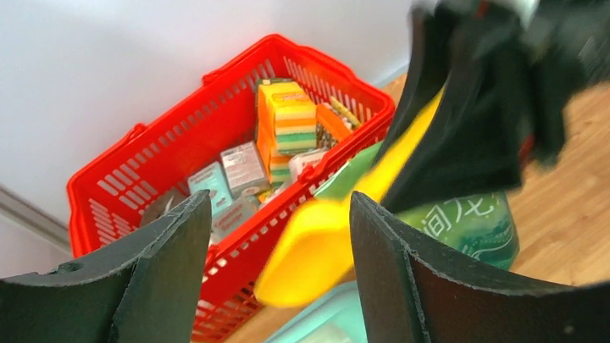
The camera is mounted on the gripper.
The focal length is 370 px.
the yellow scoop at pixel (309, 262) lateral side ... right
axial distance tip to the yellow scoop at pixel (309, 262) ... 30 mm
